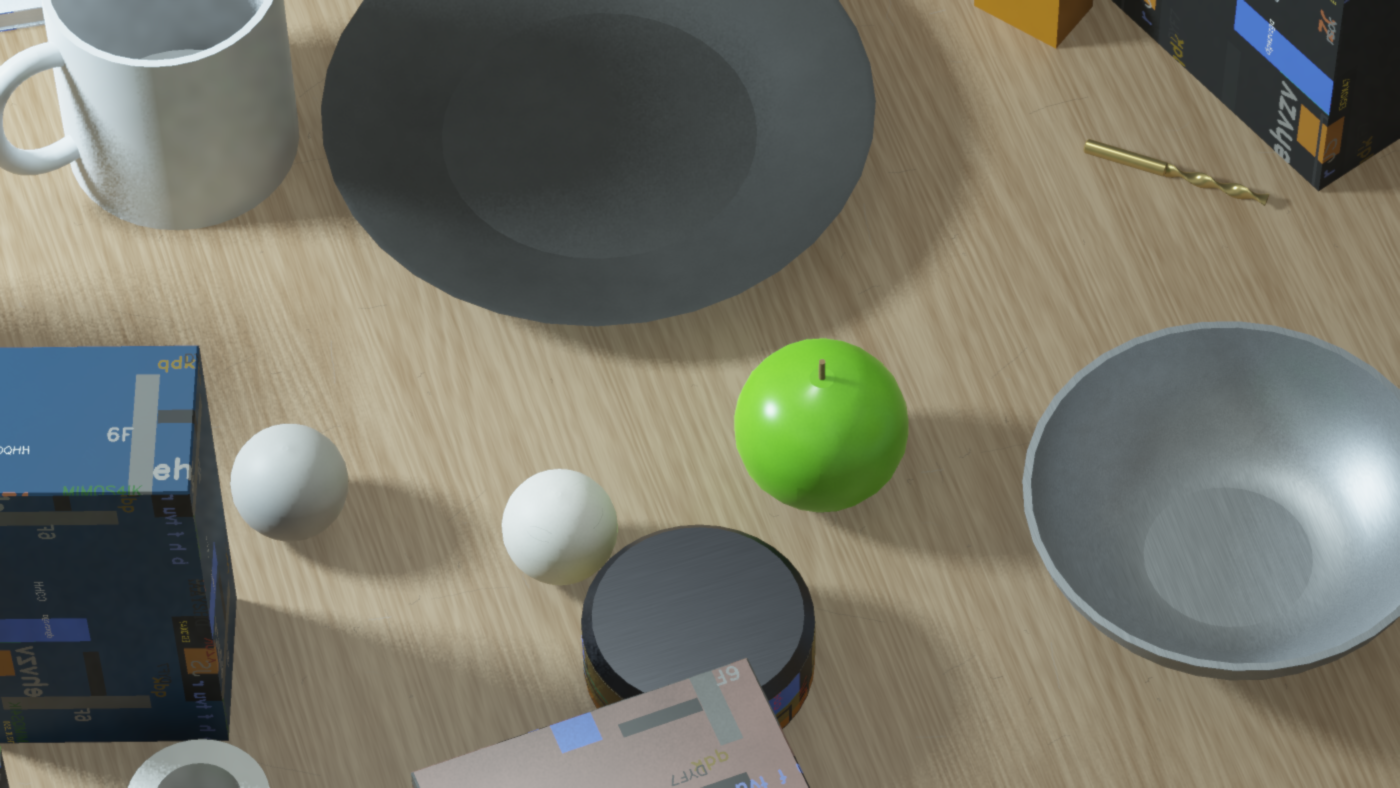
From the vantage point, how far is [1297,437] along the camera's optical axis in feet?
6.448

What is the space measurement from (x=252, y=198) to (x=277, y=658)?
8.34 inches

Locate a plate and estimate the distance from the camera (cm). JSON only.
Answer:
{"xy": [597, 146], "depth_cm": 206.5}

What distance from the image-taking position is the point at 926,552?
1.954m

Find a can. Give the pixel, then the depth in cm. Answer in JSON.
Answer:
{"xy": [698, 616], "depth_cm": 189.6}

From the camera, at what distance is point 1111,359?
6.396 ft

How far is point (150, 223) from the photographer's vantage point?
2046mm

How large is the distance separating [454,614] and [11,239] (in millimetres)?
251

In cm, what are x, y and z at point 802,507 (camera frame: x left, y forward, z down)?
(-3.8, 194.3, 4.2)

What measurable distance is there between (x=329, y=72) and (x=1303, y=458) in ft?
1.359

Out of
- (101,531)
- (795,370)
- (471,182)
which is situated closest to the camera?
(101,531)

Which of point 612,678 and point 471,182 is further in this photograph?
point 471,182

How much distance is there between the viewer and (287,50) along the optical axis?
2.027m

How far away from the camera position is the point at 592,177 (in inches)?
80.93

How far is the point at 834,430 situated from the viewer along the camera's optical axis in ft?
6.300

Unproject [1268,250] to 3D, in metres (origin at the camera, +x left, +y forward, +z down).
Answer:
(-0.221, 2.036, -0.056)

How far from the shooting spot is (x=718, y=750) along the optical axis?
5.940 ft

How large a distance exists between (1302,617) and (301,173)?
43.6 centimetres
